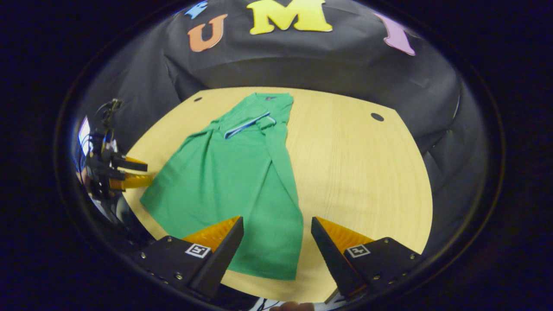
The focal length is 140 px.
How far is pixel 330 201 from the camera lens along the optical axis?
0.211 metres

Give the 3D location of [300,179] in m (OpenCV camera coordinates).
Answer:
(0.043, 0.042, 0.247)

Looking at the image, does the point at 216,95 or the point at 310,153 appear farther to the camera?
the point at 216,95

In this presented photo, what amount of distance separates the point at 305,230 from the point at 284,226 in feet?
0.111

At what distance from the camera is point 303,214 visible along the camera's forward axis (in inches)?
7.91

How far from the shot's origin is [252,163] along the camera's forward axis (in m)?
0.279

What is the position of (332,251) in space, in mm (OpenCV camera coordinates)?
(42, 80, 77)

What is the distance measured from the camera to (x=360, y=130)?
13.08 inches

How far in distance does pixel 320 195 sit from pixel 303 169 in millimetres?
65

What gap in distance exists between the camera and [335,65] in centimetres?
40.5

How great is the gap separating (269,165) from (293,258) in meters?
0.196

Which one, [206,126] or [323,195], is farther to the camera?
[206,126]

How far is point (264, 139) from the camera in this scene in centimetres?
32.5

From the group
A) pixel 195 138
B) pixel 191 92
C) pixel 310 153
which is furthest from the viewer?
pixel 191 92

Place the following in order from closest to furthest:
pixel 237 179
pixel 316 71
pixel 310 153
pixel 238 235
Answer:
pixel 238 235 < pixel 237 179 < pixel 310 153 < pixel 316 71

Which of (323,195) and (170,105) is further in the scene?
(170,105)

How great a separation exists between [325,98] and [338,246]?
1.843ft

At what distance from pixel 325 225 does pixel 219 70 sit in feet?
2.757

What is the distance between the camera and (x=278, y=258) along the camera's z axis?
6.06 inches

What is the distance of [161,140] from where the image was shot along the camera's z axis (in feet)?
1.245

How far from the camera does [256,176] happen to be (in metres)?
0.257

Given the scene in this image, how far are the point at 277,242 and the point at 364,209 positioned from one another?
6.16 inches

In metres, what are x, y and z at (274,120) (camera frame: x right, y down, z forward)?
(-0.008, -0.113, 0.347)
